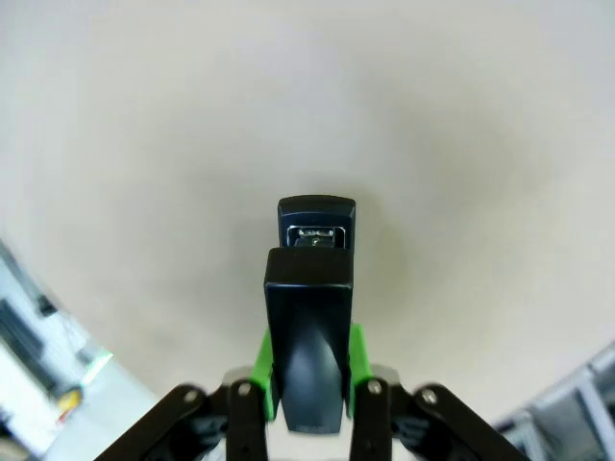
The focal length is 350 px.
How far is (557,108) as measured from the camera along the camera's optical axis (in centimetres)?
14.4

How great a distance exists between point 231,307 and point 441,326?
0.144 metres

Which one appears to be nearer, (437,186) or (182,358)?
(437,186)

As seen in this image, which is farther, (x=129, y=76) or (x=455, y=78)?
(x=129, y=76)

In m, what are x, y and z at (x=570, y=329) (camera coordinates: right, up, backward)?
(0.191, -0.066, -0.196)

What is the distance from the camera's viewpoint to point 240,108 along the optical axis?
17.8 centimetres

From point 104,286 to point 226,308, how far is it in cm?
11.6

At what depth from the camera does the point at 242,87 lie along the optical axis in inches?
6.80

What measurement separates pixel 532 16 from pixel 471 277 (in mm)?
156

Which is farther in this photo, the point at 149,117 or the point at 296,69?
the point at 149,117

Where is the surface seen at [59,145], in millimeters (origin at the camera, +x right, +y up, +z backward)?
(-189, 71, -210)

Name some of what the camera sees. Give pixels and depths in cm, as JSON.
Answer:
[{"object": "stapler", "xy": [309, 316], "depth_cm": 10.5}]

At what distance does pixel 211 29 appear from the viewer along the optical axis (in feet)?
0.527

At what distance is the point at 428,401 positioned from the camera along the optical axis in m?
0.090

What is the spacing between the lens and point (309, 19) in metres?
0.151

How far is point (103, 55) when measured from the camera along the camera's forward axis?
0.576ft

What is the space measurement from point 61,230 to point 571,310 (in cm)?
40.0

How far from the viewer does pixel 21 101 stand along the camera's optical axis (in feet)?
0.657
